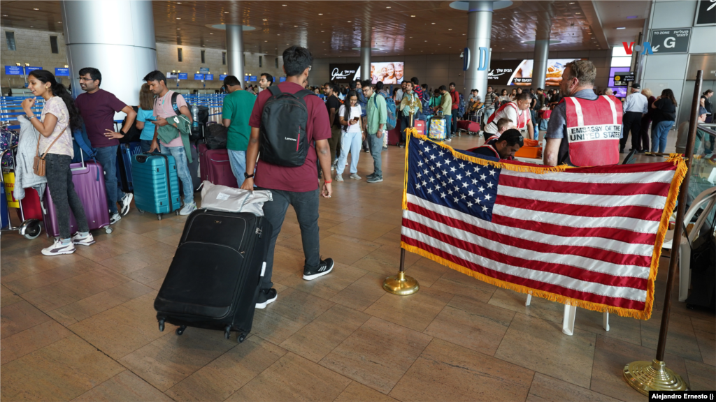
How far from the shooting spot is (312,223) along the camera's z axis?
350 centimetres

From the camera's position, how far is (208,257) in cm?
263

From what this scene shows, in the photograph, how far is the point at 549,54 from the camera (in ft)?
111

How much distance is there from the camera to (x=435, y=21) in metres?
21.1

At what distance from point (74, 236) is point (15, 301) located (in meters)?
1.38

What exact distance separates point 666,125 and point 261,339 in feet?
36.3

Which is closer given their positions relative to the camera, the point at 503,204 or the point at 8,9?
the point at 503,204

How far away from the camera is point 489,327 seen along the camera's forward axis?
3.07 metres

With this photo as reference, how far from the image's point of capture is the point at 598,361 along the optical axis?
8.77 ft

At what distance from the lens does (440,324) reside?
3.10 m

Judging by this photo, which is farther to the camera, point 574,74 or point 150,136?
point 150,136

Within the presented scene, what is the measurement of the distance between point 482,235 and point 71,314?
3.06 m

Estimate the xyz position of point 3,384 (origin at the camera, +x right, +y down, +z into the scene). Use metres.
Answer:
(-1.96, 1.02, 2.41)

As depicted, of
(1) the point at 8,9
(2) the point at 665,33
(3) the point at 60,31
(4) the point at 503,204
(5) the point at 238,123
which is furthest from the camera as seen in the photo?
(3) the point at 60,31

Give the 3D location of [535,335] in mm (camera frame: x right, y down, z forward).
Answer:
(1218, 921, 2980)

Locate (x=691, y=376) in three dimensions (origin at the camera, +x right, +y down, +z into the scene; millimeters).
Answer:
(1934, 1021, 2527)

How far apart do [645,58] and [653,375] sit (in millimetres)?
11220

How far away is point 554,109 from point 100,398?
339 centimetres

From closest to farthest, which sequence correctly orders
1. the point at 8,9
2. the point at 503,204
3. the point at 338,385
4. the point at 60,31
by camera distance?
the point at 338,385, the point at 503,204, the point at 8,9, the point at 60,31

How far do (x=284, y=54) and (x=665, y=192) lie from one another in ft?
8.25

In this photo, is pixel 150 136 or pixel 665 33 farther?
pixel 665 33

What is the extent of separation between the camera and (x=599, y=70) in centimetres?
3194

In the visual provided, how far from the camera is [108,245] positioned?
462cm
